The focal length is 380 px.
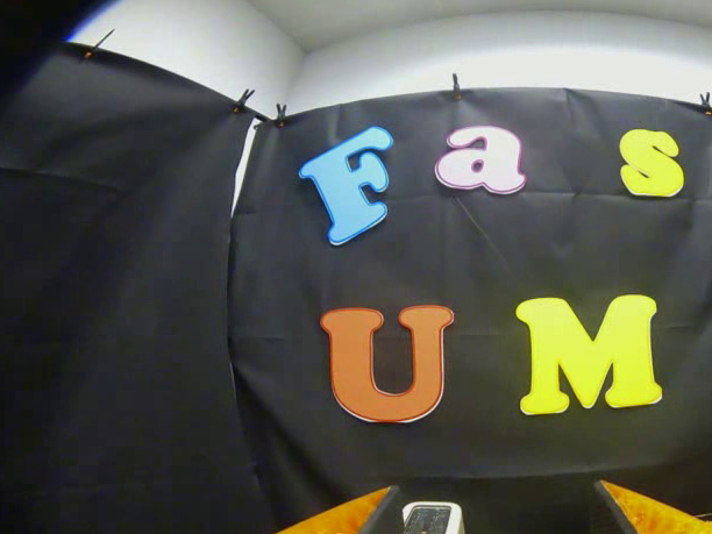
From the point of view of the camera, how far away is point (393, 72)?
3.745 feet

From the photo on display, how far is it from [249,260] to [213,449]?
1.652 ft

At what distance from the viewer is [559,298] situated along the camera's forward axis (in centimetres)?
69.5

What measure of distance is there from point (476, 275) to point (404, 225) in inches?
8.43

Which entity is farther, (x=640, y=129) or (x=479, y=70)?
(x=479, y=70)

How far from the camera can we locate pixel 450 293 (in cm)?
78.0

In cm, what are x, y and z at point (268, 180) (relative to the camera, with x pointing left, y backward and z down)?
(25.7, -99.2, -26.6)

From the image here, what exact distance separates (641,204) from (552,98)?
41.3 centimetres

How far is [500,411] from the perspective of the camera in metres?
0.676

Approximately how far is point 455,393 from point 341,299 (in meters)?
0.350

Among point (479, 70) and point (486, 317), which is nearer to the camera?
point (486, 317)

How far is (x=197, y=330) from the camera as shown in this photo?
759mm

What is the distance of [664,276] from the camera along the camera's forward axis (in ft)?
2.020

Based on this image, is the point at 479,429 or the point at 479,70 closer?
the point at 479,429

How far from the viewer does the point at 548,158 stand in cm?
79.1

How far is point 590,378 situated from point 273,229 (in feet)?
2.787

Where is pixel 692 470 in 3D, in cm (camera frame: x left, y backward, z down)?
(-72.5, -45.6, 52.3)

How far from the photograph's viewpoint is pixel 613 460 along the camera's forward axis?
0.547 metres

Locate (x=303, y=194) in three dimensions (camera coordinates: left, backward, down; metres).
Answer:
(0.148, -0.960, -0.211)

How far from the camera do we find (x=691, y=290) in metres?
0.579

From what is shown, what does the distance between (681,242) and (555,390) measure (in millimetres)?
509
